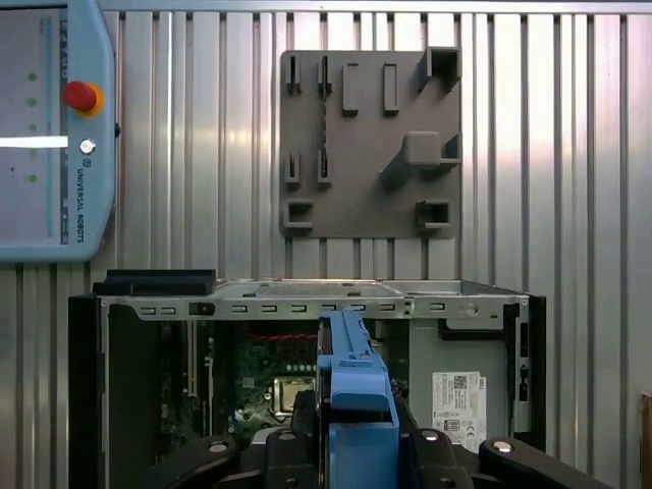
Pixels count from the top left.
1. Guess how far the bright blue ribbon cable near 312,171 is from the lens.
I can't find the bright blue ribbon cable in this picture.
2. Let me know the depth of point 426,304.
30.3cm
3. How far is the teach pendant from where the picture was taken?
43.3cm
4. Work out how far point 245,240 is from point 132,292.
16.9cm
